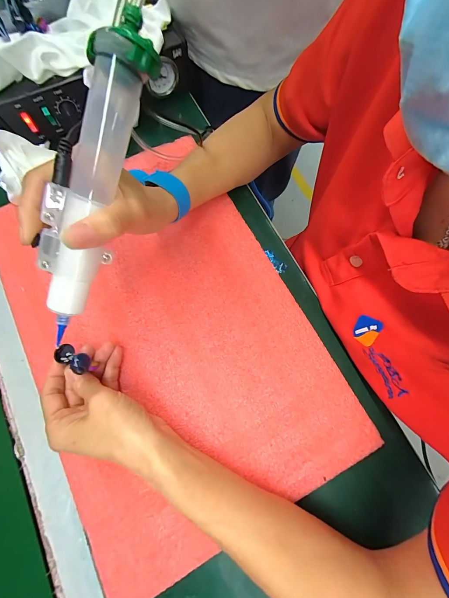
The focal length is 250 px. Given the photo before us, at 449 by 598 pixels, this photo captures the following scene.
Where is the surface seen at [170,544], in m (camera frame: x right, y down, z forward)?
(-0.046, 0.207, 0.213)

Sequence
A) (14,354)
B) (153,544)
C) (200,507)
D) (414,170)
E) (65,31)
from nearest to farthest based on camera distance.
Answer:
1. (414,170)
2. (200,507)
3. (153,544)
4. (14,354)
5. (65,31)

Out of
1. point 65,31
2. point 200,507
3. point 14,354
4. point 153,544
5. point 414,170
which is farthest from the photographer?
point 65,31

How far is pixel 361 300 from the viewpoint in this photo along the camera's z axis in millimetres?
229

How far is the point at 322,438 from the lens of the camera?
23.8cm

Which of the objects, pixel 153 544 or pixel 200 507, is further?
pixel 153 544

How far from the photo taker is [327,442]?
0.237 m

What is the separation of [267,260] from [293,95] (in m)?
0.159

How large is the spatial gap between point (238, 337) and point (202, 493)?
0.429ft

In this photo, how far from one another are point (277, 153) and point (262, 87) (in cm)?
9.0

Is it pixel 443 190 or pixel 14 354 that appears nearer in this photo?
pixel 443 190

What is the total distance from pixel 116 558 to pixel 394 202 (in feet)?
1.126

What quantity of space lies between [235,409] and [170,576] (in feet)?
0.453

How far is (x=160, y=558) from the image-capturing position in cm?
21.0

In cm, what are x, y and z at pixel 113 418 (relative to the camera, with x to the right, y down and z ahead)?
(-8.1, 8.7, 18.5)

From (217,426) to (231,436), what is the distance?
1.6 cm

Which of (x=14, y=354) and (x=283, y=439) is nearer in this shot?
(x=283, y=439)

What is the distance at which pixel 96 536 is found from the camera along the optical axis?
212 millimetres

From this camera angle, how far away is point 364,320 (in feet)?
0.731

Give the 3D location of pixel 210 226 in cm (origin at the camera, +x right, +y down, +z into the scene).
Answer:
(-1.7, -8.4, 29.5)

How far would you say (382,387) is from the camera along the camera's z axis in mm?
221

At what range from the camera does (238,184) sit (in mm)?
305

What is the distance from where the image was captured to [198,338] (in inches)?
10.23
